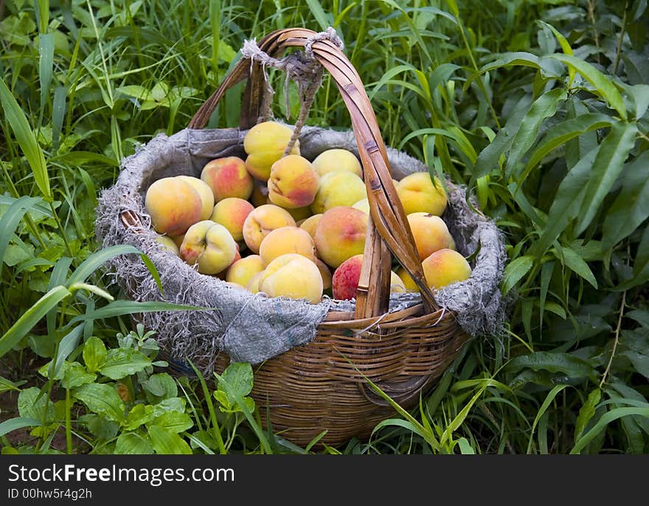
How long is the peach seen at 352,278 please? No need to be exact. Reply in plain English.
Around 75 mm, longest side.

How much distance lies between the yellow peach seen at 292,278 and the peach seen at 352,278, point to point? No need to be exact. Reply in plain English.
About 71 mm apart.

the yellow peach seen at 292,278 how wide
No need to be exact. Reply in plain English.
I'd put it at 62 mm.

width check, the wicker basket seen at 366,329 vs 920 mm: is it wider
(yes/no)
No.

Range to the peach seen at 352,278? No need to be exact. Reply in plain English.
Around 1114 mm.

